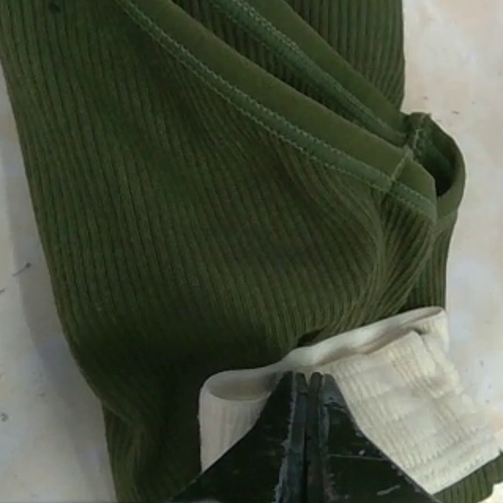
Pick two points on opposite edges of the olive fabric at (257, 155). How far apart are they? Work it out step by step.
True size ≈ 8.7 cm
Opposite edges: (37, 216), (412, 113)
Apparent size = √((412 - 37)² + (216 - 113)²) = 389 px
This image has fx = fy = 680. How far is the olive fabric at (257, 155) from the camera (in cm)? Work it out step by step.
Distance = focal length × true size / apparent size = 680 × 8.7 / 389 = 15.2 cm
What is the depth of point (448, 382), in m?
0.17
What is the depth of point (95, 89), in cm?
13.2
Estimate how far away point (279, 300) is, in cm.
14.3
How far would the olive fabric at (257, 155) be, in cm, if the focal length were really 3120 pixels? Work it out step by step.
Distance = focal length × true size / apparent size = 3120 × 8.7 / 389 = 69.8 cm
